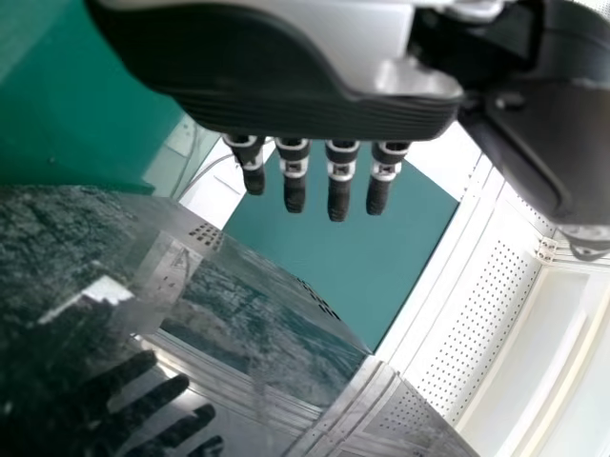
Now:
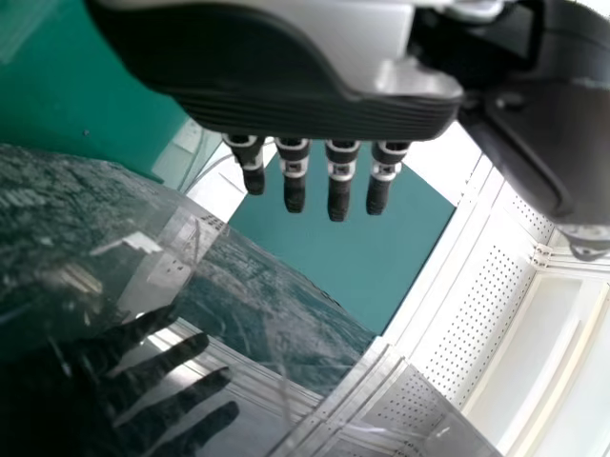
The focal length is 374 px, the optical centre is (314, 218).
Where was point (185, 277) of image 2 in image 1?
[156, 327]
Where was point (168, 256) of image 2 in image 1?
[140, 301]
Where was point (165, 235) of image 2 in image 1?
[138, 274]
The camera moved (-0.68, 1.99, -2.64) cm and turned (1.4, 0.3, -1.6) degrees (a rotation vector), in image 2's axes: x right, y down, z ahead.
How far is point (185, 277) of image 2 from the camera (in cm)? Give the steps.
Match in image 1: (156, 327)
Lens distortion: too large to triangulate
Depth ≈ 16.6 cm
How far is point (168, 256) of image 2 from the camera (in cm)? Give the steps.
Match in image 1: (140, 301)
Lens distortion: too large to triangulate
Depth ≈ 17.5 cm
